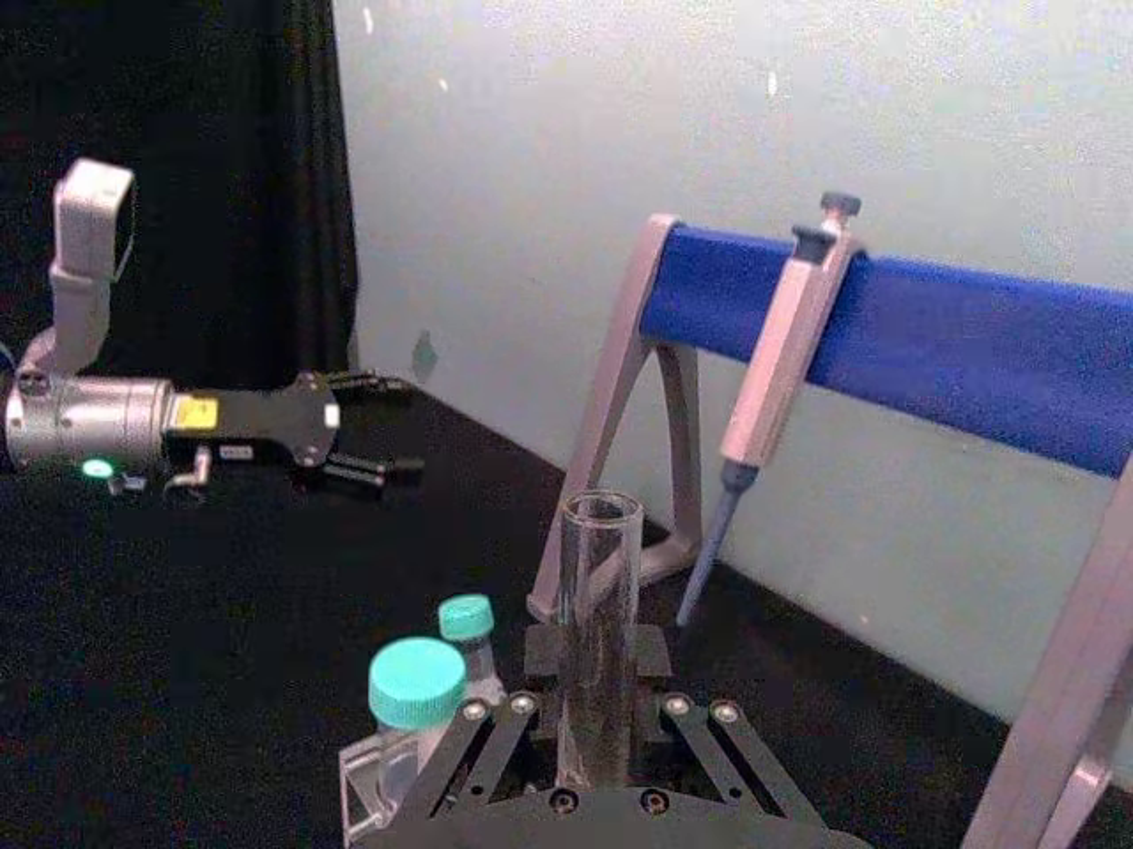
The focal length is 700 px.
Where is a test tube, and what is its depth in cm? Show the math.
Pixel: (599, 565)
Edge pixels: (563, 639), (634, 641)
Apparent size = √((634 - 563)² + (641 - 639)²) = 71 px
Real size ≈ 1.4 cm
Distance from the camera = focal length · real size / apparent size = 700 · 1.4 / 71 = 13.8 cm
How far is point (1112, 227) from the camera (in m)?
0.35
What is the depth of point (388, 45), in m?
0.86
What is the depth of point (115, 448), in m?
0.40
